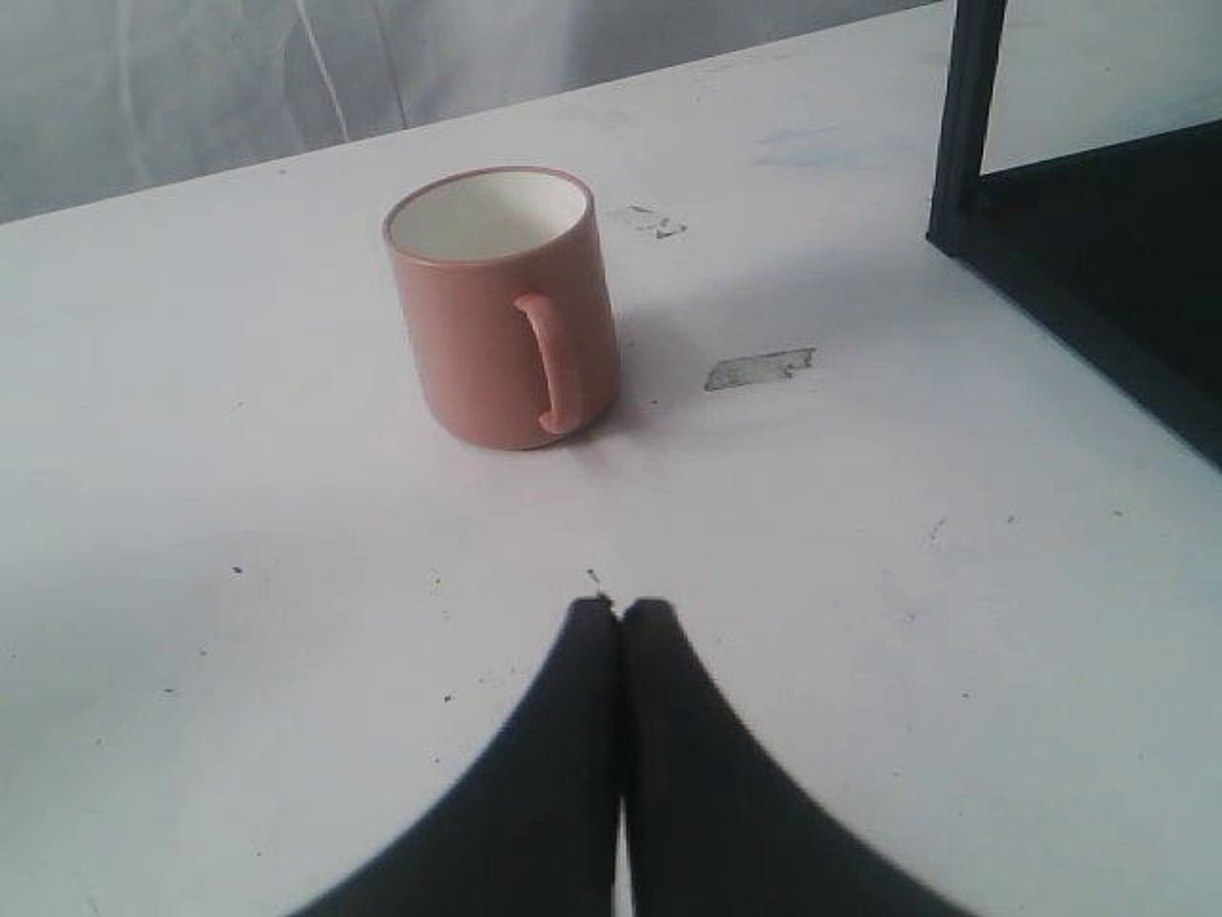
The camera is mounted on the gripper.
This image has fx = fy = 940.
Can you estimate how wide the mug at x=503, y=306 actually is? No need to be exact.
roughly 0.08m
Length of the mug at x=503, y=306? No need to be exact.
roughly 0.12m
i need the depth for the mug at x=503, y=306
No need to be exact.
roughly 0.33m
